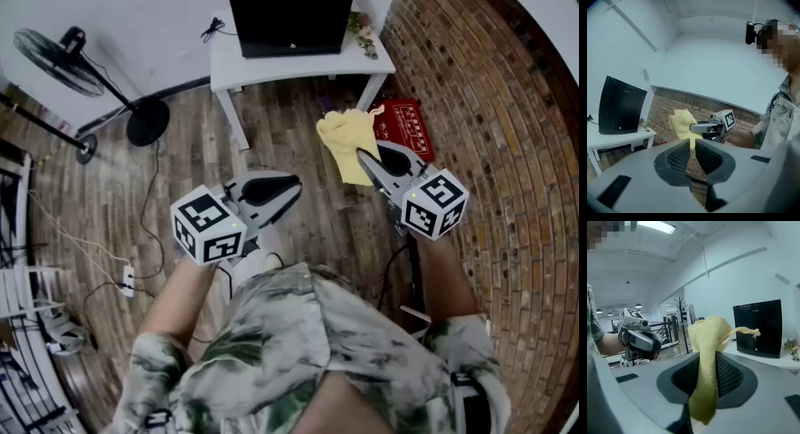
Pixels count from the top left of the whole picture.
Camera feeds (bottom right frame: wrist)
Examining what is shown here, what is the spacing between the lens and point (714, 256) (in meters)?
1.184

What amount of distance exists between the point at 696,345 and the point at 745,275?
143.8 centimetres

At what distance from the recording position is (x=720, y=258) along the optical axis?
108.5 cm

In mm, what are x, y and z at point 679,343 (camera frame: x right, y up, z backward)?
(-640, -727, -3489)

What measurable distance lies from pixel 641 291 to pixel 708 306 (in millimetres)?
4932

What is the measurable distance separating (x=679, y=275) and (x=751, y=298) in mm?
2408

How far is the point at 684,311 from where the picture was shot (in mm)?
2375

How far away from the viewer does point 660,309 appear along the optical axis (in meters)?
4.220

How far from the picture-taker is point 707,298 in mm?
1638

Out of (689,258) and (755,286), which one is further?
(689,258)

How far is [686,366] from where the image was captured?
8.0 cm

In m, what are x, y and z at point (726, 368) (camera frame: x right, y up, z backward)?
(0.035, -0.048, -0.076)

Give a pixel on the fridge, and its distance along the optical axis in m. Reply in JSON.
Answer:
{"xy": [769, 328], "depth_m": 0.409}

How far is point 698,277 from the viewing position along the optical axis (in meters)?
1.706

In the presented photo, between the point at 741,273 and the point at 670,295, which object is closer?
the point at 741,273

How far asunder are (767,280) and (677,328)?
136.09 inches

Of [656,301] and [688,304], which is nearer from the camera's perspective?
[688,304]

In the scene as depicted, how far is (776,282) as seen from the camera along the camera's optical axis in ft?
1.807
